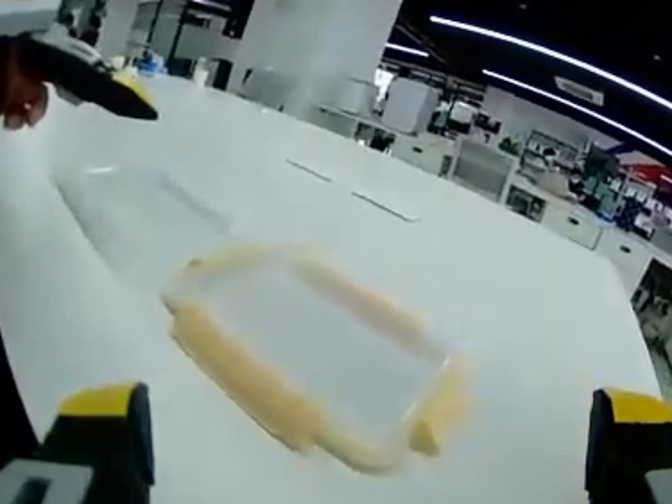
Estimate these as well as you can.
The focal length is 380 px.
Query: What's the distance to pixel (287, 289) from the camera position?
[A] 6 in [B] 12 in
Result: [B]
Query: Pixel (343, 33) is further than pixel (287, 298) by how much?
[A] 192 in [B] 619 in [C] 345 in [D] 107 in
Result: [D]
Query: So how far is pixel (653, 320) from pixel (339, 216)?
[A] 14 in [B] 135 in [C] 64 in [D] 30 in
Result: [B]
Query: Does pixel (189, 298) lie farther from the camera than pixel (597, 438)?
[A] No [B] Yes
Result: [B]
